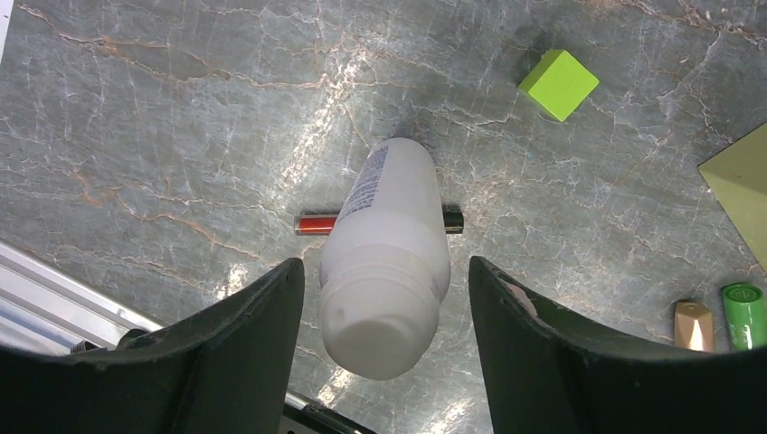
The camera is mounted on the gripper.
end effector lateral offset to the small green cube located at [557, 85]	right by 0.08 metres
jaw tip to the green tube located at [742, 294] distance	0.24 metres
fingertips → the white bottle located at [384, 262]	0.04 metres
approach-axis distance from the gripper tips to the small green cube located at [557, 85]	0.09 metres
